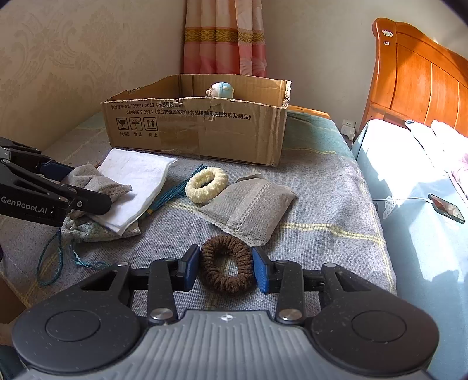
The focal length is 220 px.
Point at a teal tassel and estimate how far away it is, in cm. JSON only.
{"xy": [176, 191], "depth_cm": 21.8}
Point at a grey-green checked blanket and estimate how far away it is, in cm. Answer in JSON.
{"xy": [332, 222], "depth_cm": 18.8}
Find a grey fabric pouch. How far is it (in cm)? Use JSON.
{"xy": [249, 209], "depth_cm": 18.1}
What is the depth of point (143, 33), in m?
0.505
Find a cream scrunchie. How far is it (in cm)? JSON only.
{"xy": [199, 194], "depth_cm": 19.9}
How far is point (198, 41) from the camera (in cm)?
71.5
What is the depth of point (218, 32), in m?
0.675
